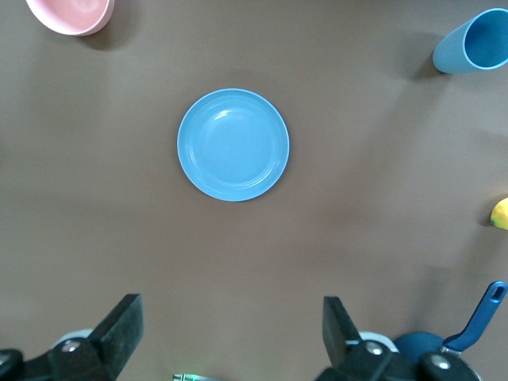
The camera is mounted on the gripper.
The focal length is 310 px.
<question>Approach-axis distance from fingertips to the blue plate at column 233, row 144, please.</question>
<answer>16.2 inches.</answer>
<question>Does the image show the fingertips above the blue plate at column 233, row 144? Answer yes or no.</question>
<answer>No.</answer>
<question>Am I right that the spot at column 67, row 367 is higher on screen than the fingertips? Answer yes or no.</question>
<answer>No.</answer>
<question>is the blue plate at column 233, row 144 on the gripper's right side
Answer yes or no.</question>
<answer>No.</answer>
